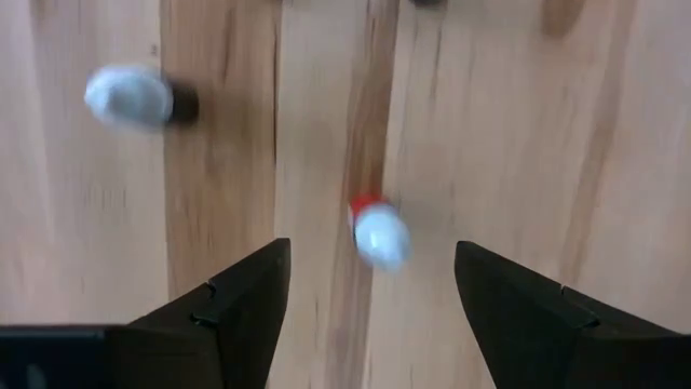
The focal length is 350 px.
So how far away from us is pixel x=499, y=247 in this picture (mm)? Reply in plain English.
In camera coordinates, pixel x=499, y=247 has a depth of 158 millimetres.
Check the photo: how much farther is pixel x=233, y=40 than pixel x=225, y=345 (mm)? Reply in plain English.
Along the optical axis, pixel x=233, y=40 is offset behind pixel x=225, y=345 by 68 millimetres.
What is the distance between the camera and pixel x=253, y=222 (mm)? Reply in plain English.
In this image, the depth of pixel x=253, y=222 is roughly 145 millimetres.
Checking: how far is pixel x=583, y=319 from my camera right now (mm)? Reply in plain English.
Pixel x=583, y=319 appears at a camera distance of 62 millimetres.
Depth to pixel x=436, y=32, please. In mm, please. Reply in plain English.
The distance between the lens and pixel x=436, y=32 is 134 millimetres.
